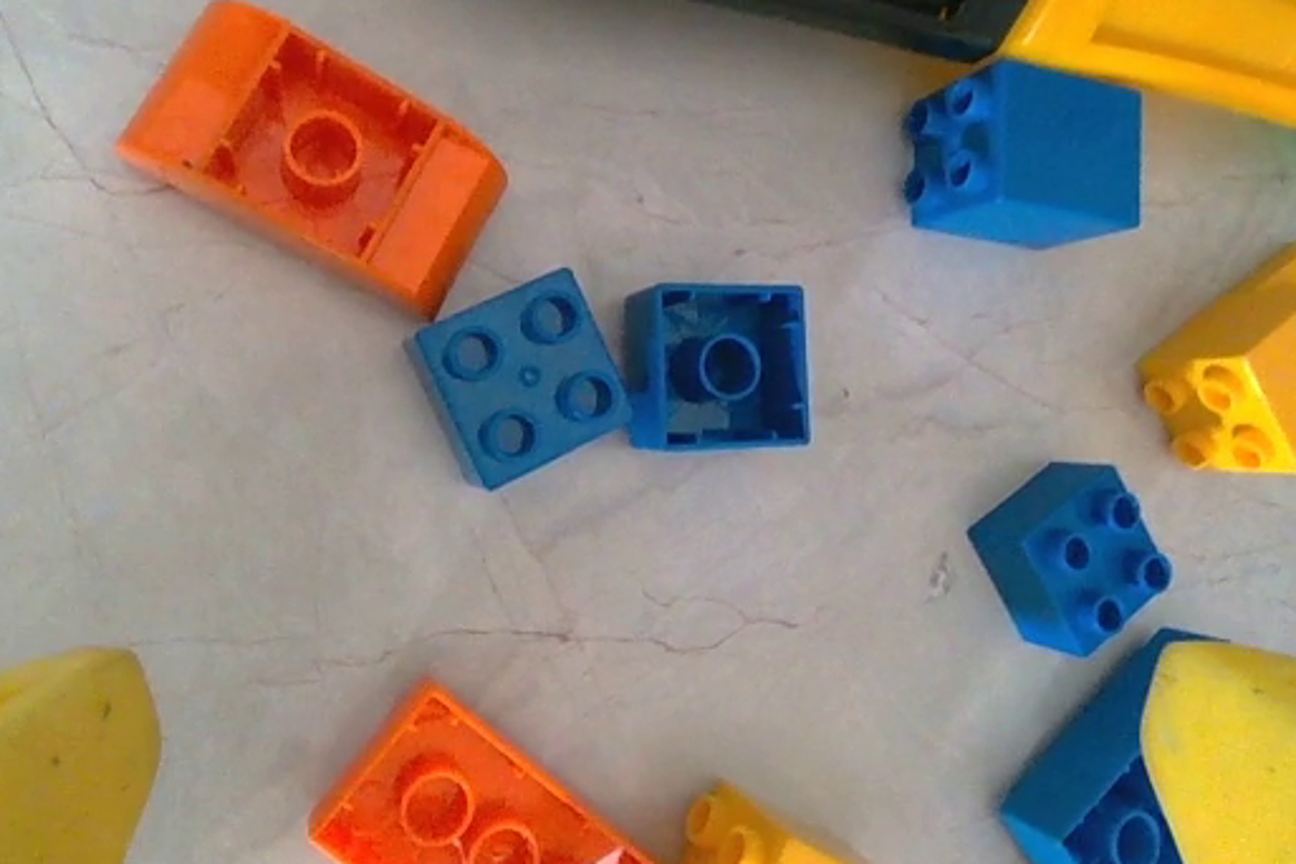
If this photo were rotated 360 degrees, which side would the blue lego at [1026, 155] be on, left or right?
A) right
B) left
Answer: A)
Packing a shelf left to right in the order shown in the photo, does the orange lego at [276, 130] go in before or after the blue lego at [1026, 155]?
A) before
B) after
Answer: A)
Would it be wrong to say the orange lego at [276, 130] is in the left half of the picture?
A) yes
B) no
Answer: B)
